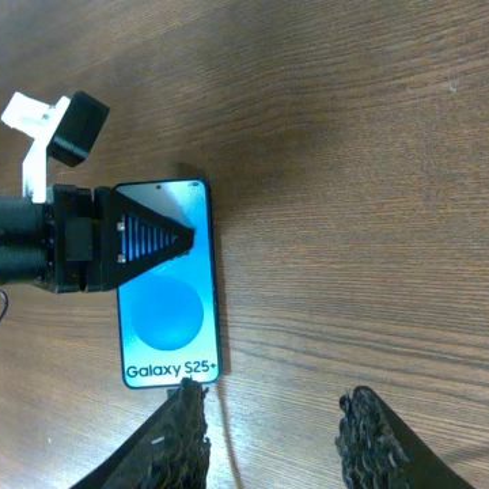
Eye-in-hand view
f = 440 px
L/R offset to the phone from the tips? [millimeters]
Left by 88 mm

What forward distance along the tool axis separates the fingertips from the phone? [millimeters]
Roughly 218 mm

